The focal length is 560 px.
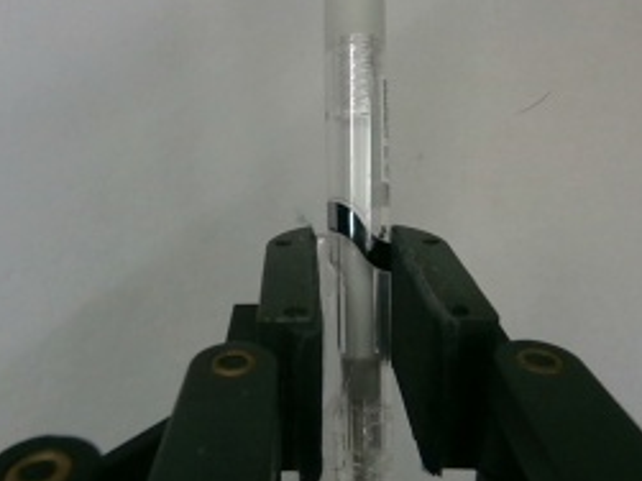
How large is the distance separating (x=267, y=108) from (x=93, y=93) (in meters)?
0.05

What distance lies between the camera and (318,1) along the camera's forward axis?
0.18m

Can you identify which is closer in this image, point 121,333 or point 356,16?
point 356,16

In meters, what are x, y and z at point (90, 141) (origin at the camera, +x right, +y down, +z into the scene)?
(-0.065, -0.028, 0.154)

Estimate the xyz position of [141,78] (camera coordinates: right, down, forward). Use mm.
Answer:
(-53, -48, 162)

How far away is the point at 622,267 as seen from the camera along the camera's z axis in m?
0.16

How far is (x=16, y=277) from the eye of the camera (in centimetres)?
14.0

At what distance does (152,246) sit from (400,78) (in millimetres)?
91

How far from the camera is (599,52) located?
186 millimetres

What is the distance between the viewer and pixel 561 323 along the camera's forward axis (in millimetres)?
154

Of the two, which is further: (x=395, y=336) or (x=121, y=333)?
(x=121, y=333)

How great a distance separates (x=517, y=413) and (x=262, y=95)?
0.13m

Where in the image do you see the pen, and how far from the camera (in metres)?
(354,159), 0.085 metres

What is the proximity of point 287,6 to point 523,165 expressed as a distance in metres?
0.09

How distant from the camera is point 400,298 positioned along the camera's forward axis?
8.5 centimetres

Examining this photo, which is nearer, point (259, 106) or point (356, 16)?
point (356, 16)

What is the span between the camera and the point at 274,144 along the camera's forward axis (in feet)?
0.53

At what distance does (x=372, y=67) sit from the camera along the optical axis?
0.09 metres
